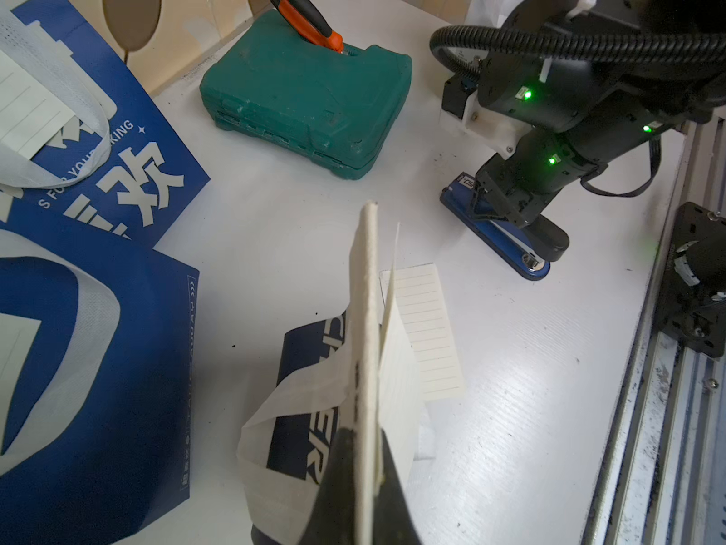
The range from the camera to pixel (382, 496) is 6.6 centimetres.
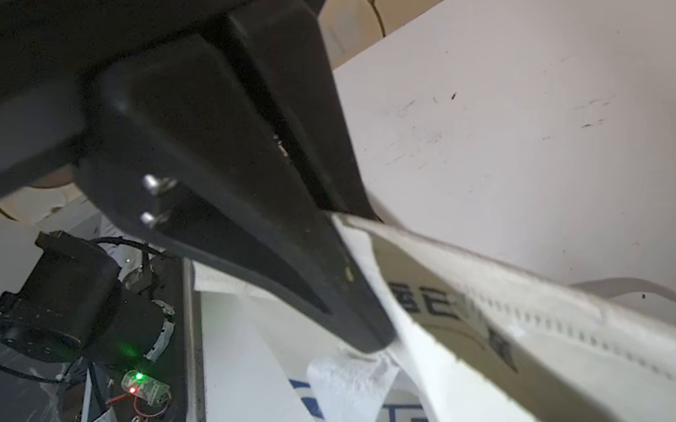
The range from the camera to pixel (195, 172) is 10.6 centimetres.
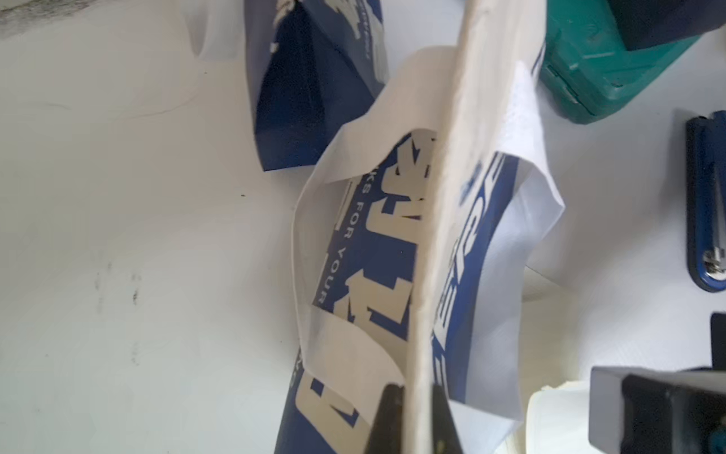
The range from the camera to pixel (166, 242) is 32.4 centimetres.
